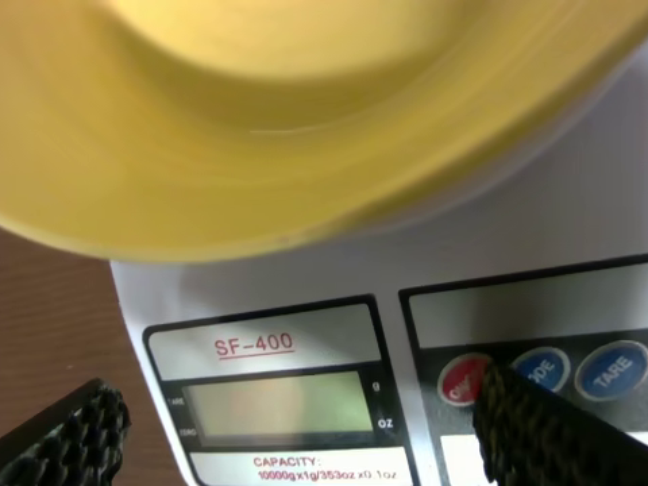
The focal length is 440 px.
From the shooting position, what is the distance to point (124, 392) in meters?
0.154

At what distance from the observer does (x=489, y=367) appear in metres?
0.100

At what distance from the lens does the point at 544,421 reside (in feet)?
0.250

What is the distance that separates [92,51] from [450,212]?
7.8 cm

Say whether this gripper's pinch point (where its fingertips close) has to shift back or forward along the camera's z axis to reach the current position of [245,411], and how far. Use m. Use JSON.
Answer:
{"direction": "forward", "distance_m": 0.025}

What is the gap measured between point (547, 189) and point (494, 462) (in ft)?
0.185

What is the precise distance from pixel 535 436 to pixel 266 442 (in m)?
0.072

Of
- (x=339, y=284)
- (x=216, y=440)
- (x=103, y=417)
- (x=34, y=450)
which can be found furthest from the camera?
(x=216, y=440)

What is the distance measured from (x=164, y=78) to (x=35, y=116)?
0.027 metres

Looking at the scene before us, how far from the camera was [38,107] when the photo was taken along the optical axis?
0.217ft

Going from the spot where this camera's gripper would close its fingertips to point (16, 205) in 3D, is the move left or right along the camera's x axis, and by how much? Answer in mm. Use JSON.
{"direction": "left", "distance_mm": 30}

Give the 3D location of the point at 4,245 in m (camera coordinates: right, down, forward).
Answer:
(-0.122, 0.001, 0.159)

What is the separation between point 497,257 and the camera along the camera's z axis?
0.095m

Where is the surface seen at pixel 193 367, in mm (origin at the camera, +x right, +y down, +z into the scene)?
(-36, 35, 120)

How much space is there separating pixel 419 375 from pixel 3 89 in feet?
0.326

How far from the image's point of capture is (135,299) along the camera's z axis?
4.70 inches

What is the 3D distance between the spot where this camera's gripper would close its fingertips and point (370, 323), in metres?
0.025

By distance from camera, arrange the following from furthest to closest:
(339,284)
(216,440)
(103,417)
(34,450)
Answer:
1. (216,440)
2. (339,284)
3. (103,417)
4. (34,450)

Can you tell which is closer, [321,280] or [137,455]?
[321,280]

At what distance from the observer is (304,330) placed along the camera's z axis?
4.30 inches

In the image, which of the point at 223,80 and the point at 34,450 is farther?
the point at 223,80

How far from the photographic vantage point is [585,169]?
0.289ft

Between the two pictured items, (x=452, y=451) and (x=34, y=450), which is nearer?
(x=34, y=450)

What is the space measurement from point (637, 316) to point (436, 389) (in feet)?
0.143

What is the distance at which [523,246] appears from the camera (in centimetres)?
9.4

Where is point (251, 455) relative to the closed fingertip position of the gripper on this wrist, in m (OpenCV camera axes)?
(-0.014, 0.026, 0.028)

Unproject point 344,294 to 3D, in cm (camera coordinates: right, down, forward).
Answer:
(0.5, 1.2, 10.5)
